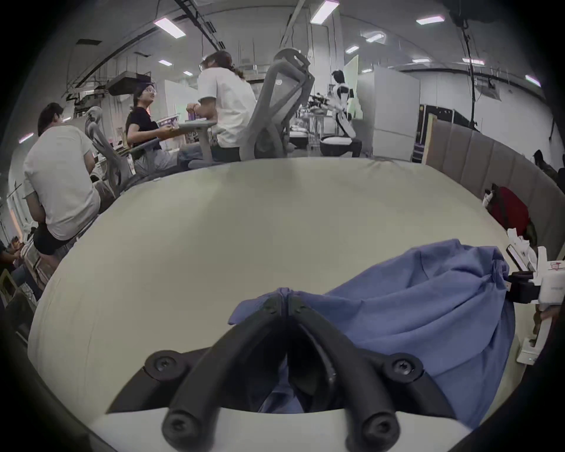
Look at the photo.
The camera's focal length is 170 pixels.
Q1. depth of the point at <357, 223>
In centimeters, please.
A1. 35.0 centimeters

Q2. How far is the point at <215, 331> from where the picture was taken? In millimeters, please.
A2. 179 millimeters

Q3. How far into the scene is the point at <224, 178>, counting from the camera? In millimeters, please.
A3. 619 millimeters

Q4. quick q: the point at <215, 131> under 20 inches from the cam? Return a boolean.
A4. False

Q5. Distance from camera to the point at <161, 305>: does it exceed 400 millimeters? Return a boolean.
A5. False

